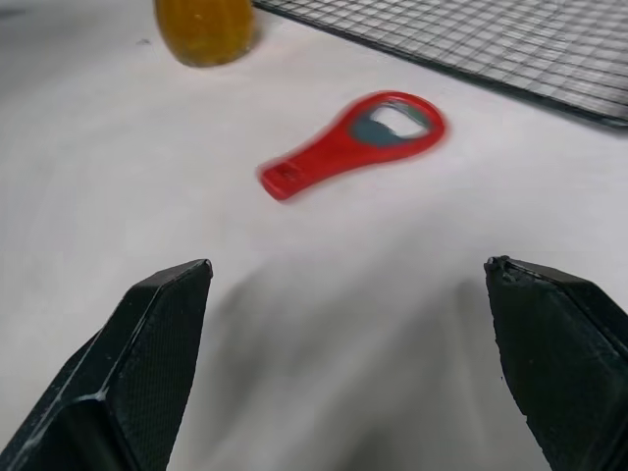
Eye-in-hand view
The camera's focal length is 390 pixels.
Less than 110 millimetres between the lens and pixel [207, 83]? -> Nope
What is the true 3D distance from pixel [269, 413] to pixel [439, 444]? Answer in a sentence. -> The actual distance between pixel [269, 413] and pixel [439, 444] is close to 46 millimetres.
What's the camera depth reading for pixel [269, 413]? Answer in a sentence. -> The distance from the camera to pixel [269, 413] is 108 millimetres.
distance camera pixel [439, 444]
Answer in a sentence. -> Measured from the camera, pixel [439, 444] is 99 millimetres away.
